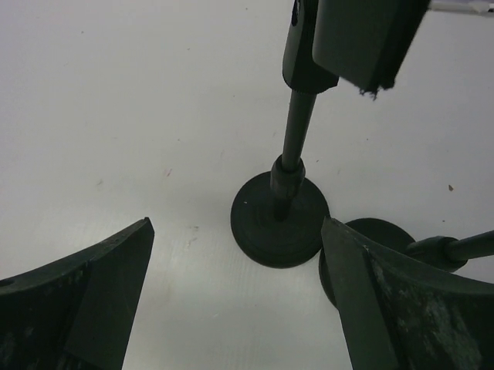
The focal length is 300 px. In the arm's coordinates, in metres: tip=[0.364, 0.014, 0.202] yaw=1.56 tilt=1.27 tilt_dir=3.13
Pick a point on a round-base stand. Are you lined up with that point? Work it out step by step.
Round-base stand: at (266, 223)
Where the gripper would land if lowered straight down: (247, 273)
Error right in the picture ≈ 0.021 m
Error up in the picture ≈ 0.049 m
Picture right, in the arm's axes = (cos(yaw), sin(yaw)) = (cos(1.56), sin(1.56)) = (0.011, 1.000)
Picture up, in the arm's axes = (-sin(yaw), cos(yaw)) = (-1.000, 0.011)
Move = error right × picture right + error up × picture up = 0.021 × (0.011, 1.000) + 0.049 × (-1.000, 0.011) = (-0.049, 0.022) m
Target = tip + move = (0.364, 0.014) + (-0.049, 0.022) = (0.315, 0.036) m
Distance to move = √((-0.049)² + 0.022²) = 0.054 m
Lined up (within 0.02 m)? 0.054 ≥ 0.02, so no
